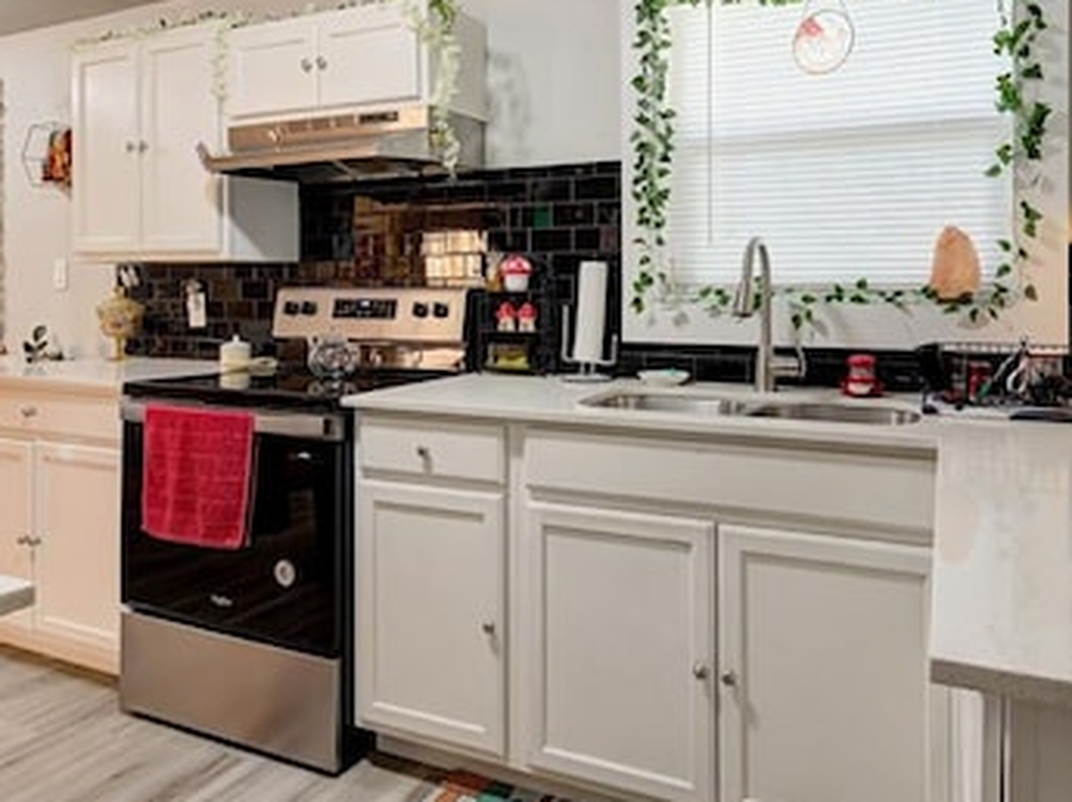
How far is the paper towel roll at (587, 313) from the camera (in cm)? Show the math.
Endpoints: (593, 259), (587, 366)
Actual span ≈ 32.0 cm
Apparent span = √((593 - 587)² + (366 - 259)²) = 107 px
Focal length ≈ 860 px
Depth = focal length × actual span / apparent span = 860 × 32.0 / 107 = 257.2 cm
